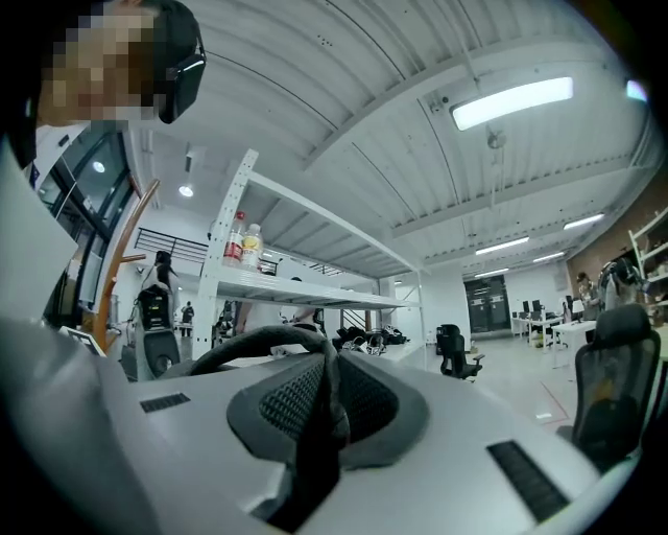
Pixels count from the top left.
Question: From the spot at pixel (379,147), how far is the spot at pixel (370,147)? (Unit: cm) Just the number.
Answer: 10.1

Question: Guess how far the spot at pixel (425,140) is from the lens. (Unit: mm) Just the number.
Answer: 1235

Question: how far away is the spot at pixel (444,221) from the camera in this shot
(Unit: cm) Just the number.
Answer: 222.1

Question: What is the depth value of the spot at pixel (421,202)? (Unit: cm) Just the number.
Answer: 215.2

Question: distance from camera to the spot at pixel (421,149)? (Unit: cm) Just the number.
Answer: 135.2

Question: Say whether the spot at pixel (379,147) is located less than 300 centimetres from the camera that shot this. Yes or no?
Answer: Yes

